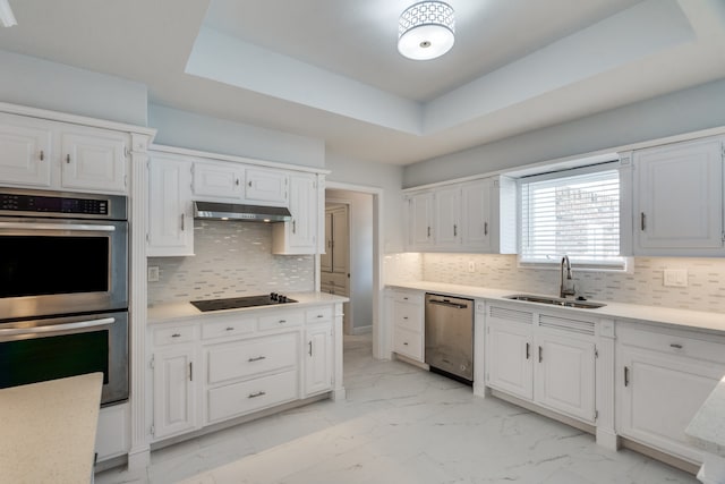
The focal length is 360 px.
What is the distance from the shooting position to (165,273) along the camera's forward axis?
9.79 ft

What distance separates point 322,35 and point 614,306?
9.66 ft

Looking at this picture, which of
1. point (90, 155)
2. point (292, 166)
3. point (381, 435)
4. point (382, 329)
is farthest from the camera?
point (382, 329)

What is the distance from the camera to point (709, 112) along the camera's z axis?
2455mm

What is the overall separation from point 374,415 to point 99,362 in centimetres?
201

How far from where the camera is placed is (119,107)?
2354 mm

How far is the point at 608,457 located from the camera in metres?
2.40

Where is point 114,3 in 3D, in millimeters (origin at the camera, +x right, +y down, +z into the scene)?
(-1158, -1113, 1684)

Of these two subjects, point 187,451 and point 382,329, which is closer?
point 187,451

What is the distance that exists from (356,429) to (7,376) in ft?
7.06

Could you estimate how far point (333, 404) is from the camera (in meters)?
3.21

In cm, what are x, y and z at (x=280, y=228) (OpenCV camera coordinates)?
(-78, -13, 342)

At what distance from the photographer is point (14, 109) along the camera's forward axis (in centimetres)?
193

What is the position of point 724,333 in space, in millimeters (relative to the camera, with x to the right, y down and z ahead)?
(2037, 517, 2025)

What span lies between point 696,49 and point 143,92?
341cm

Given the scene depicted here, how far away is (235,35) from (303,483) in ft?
9.48

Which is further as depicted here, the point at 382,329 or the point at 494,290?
the point at 382,329

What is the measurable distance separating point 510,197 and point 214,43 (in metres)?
2.95

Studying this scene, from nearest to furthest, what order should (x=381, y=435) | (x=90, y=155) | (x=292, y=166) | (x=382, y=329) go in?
(x=90, y=155)
(x=381, y=435)
(x=292, y=166)
(x=382, y=329)

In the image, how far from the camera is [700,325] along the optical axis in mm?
2127

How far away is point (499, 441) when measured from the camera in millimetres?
2602

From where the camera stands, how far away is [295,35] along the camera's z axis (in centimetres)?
242
